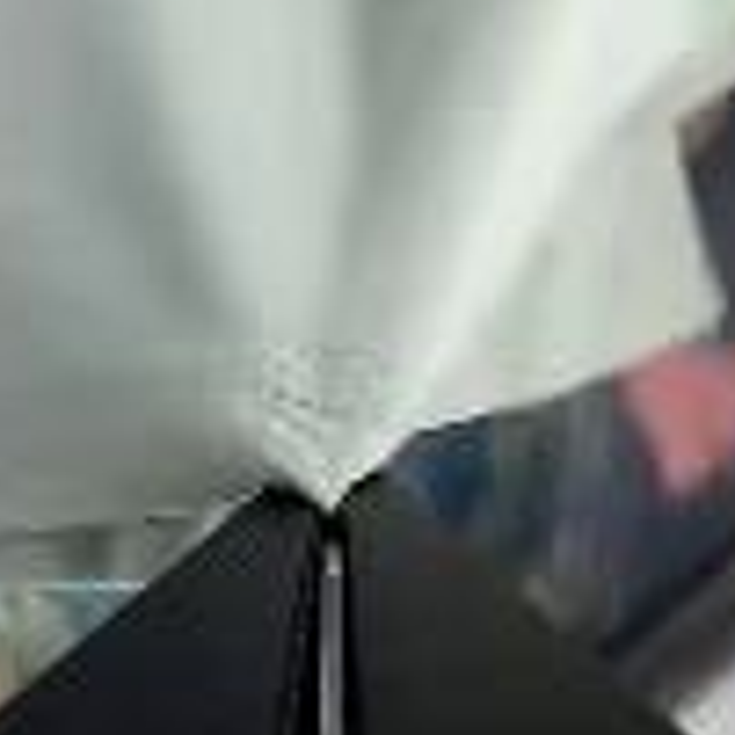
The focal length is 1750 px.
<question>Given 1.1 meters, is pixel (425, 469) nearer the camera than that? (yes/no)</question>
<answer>yes</answer>
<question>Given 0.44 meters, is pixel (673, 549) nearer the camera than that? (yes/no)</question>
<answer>no</answer>
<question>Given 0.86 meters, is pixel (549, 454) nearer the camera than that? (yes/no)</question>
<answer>yes</answer>
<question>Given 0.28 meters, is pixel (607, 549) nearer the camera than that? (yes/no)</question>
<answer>no</answer>
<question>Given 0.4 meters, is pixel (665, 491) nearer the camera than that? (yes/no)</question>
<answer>no</answer>
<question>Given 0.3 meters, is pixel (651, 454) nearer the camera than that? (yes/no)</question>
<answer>no</answer>
